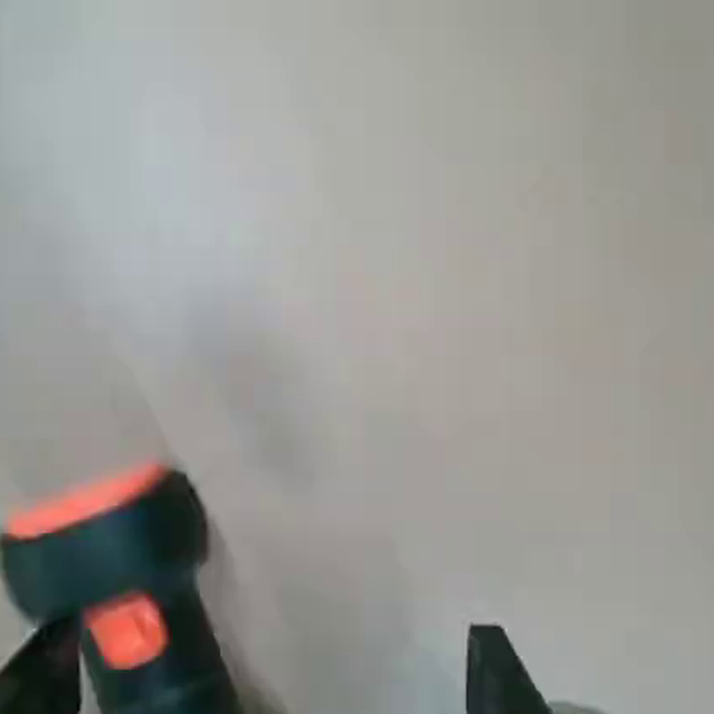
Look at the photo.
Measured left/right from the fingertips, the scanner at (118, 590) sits 1.5 inches left.
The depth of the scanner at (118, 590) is 6.2 inches.
